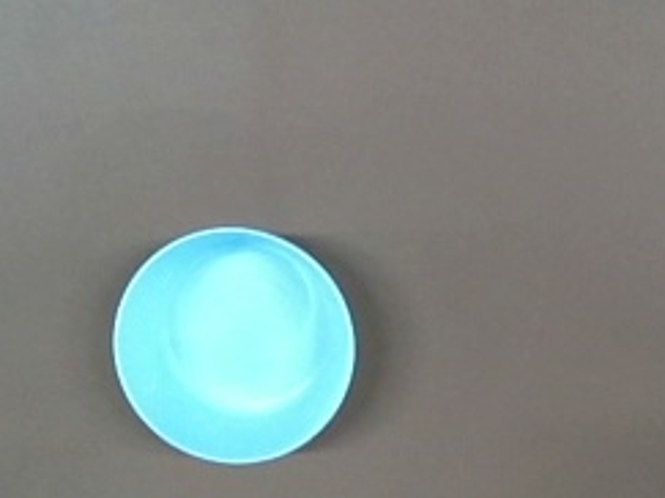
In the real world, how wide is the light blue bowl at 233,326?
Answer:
12.2 cm
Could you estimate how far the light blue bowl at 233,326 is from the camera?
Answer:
56.5 cm
